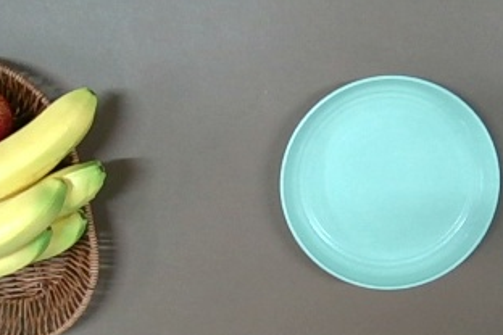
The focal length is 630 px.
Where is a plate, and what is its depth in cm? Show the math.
Location: (389, 173)
Edge pixels: (281, 182), (498, 182)
Size in the image = 498 - 281 = 217 px
Physical size ~ 19.8 cm
Distance = focal length * physical size / size in the image = 630 * 19.8 / 217 = 57.5 cm
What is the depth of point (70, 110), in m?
0.52
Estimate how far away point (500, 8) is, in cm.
55.2
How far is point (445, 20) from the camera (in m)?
0.56
